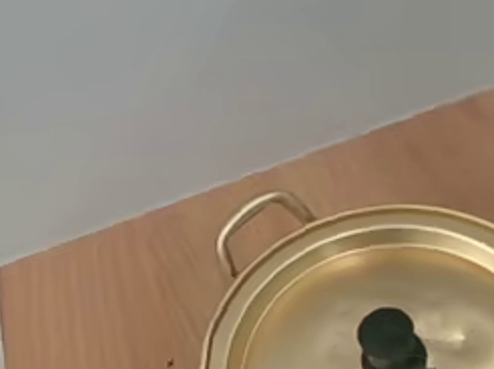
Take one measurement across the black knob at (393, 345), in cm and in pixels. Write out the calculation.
Actual size ≈ 2.5 cm
Edges: (361, 361), (417, 334)
Apparent size = √((417 - 361)² + (361 - 334)²) = 62 px
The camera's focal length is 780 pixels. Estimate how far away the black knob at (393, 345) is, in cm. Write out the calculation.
Distance = focal length × actual size / apparent size = 780 × 2.5 / 62 = 31.5 cm
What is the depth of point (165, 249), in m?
0.500
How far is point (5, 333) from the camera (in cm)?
48.8
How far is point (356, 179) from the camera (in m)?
0.497
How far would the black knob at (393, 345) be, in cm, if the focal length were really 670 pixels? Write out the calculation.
Distance = focal length × actual size / apparent size = 670 × 2.5 / 62 = 27.0 cm
